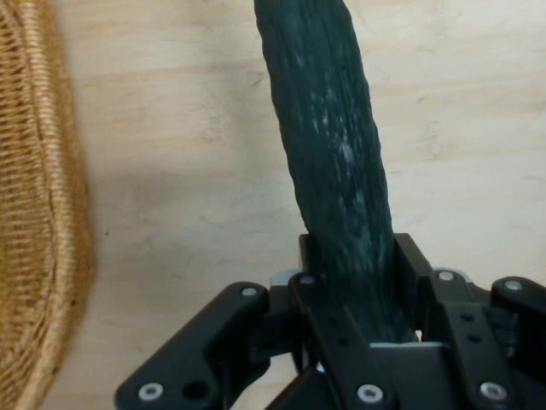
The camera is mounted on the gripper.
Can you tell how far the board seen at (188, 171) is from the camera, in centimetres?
31.6 centimeters, roughly.
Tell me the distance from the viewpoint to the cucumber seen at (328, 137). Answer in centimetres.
I'd say 17.0 centimeters.
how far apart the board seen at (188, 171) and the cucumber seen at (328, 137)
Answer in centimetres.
roughly 16.3 centimeters
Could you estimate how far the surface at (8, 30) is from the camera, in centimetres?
Estimated at 33.4 centimeters.
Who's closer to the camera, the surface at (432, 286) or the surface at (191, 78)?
The closer one is the surface at (432, 286).
